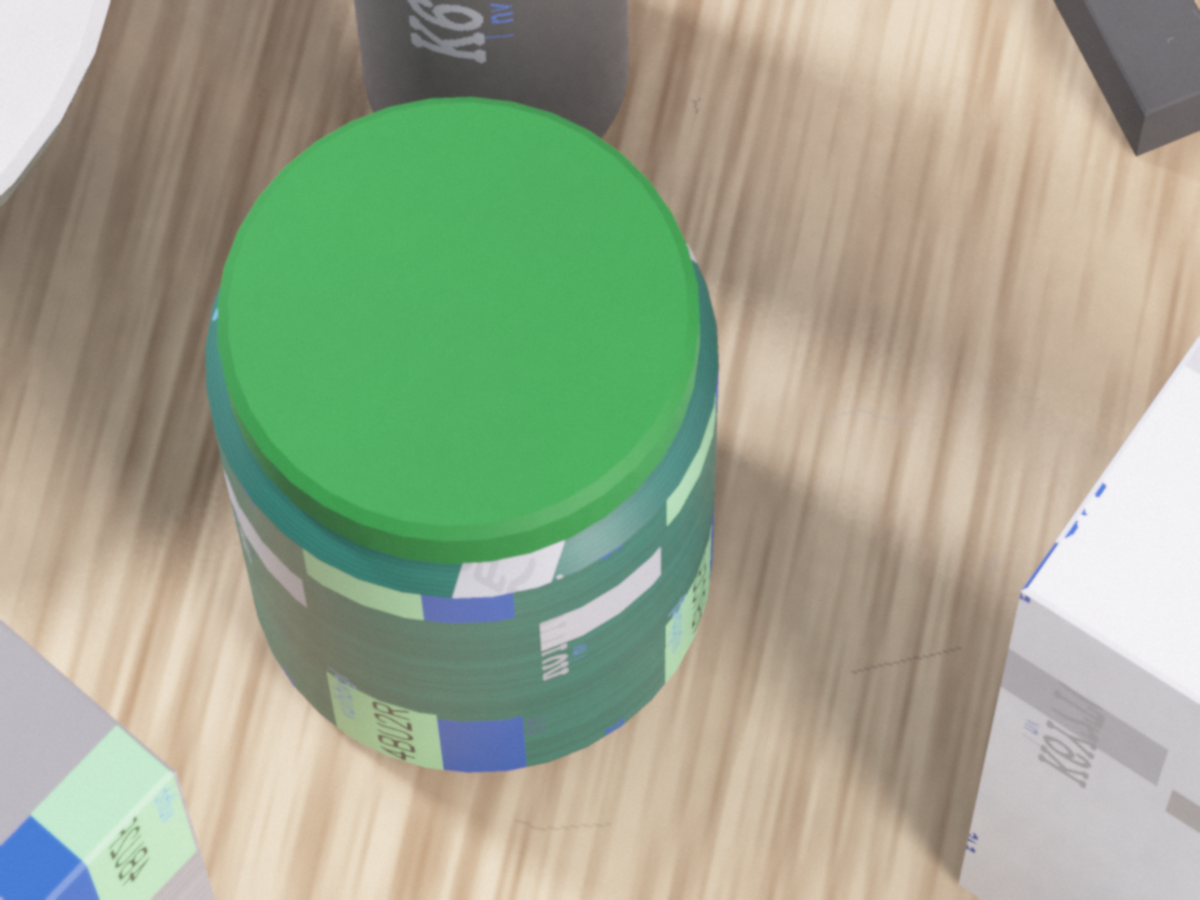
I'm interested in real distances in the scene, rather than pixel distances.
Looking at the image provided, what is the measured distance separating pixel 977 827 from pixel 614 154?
0.465 ft

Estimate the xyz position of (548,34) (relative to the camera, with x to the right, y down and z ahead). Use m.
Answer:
(-0.010, -0.077, 0.887)

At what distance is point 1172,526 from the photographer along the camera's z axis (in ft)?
2.449

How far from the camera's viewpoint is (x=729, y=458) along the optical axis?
0.927 m

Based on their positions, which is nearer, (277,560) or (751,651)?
(277,560)

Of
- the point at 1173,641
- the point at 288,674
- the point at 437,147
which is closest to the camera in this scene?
the point at 1173,641

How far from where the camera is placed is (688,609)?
34.84 inches

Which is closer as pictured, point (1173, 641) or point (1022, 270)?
point (1173, 641)

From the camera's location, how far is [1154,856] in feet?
2.658

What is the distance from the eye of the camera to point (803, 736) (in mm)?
906

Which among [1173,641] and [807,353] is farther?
[807,353]

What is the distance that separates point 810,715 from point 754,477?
5.0 centimetres

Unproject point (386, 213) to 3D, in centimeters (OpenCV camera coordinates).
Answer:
(-3.6, -4.0, 81.2)

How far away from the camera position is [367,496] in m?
0.793

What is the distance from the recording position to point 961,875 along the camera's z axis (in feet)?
2.913

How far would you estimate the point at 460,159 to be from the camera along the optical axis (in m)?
0.815

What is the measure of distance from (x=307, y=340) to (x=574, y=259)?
0.155ft

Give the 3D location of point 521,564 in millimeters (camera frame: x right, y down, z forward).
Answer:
(-13, 19, 806)

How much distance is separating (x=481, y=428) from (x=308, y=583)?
0.051 meters

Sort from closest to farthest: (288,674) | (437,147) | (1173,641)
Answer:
(1173,641)
(437,147)
(288,674)

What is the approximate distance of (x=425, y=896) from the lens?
895 mm

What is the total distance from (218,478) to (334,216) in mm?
127

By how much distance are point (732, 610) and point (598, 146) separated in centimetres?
13.2
